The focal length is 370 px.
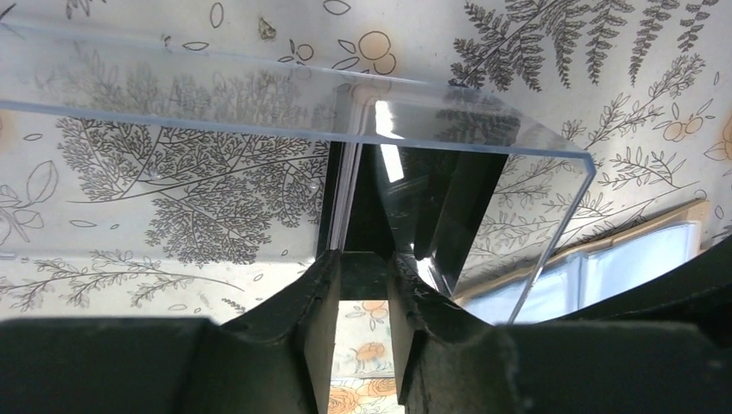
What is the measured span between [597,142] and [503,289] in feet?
0.284

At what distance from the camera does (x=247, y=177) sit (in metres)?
0.150

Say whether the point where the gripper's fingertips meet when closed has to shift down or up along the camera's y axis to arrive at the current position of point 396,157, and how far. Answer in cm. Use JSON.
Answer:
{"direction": "up", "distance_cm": 3.9}

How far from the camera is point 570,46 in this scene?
142 millimetres

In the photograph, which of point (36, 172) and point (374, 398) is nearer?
point (36, 172)

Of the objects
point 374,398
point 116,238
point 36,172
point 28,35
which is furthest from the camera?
point 374,398

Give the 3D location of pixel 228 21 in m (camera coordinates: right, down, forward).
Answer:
(-0.045, -0.061, 0.119)

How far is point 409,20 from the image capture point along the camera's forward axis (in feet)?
0.419

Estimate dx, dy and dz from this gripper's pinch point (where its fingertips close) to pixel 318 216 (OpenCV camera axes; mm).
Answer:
(-20, -16, 17)

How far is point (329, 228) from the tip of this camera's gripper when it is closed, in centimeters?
2.5

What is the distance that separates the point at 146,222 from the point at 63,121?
0.047 meters

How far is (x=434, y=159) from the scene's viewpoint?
0.456 feet

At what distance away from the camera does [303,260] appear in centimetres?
17.9

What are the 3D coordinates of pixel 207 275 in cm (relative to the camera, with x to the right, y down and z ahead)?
(-7.5, 3.0, 17.4)

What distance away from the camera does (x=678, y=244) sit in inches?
8.01

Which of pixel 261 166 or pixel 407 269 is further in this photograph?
pixel 261 166

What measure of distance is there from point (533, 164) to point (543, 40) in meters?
0.054

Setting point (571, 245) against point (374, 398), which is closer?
point (571, 245)

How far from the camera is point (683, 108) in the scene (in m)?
0.167

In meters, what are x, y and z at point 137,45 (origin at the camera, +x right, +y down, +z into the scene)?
(-0.074, -0.053, 0.118)

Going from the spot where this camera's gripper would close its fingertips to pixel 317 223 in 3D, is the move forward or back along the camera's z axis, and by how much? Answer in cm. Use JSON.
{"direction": "forward", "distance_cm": 1.9}

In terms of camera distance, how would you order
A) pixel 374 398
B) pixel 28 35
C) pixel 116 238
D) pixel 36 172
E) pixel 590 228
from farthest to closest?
pixel 374 398
pixel 590 228
pixel 116 238
pixel 36 172
pixel 28 35

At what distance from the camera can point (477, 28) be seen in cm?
13.3

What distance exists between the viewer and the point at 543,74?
14.7cm

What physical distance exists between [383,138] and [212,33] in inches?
2.95

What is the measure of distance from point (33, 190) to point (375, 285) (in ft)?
0.443

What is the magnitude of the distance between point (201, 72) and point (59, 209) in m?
0.084
